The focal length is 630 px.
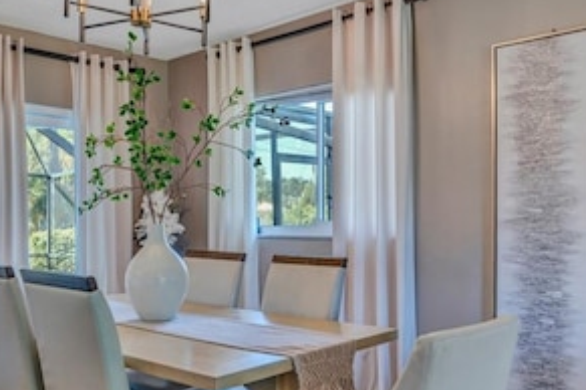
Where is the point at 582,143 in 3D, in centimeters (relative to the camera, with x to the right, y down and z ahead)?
(131, -22, 308)

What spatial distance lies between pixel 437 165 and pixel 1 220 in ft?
8.73

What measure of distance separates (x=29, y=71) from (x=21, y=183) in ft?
2.66

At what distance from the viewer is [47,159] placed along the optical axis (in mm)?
4295

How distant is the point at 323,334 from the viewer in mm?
2247

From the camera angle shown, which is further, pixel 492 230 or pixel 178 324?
pixel 492 230

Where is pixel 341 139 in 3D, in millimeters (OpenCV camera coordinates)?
(277, -318, 3912)

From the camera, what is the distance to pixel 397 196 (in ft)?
11.9

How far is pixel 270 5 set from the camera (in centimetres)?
398

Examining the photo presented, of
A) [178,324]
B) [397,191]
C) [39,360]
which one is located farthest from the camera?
[397,191]

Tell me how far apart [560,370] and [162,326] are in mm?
1930

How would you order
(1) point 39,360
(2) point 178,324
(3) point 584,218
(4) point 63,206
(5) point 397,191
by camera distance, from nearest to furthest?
(1) point 39,360
(2) point 178,324
(3) point 584,218
(5) point 397,191
(4) point 63,206

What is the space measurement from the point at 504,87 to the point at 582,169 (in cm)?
57

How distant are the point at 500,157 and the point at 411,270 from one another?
76 centimetres

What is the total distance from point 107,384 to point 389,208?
231cm

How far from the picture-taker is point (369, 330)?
2.35 m

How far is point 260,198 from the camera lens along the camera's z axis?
14.9 feet

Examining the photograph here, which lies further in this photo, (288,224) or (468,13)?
(288,224)

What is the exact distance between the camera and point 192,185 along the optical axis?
4809 mm

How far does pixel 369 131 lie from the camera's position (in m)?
3.82

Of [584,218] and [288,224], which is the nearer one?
[584,218]

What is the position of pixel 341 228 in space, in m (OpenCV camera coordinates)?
(0.28, 0.21, 3.85)

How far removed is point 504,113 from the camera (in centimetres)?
333
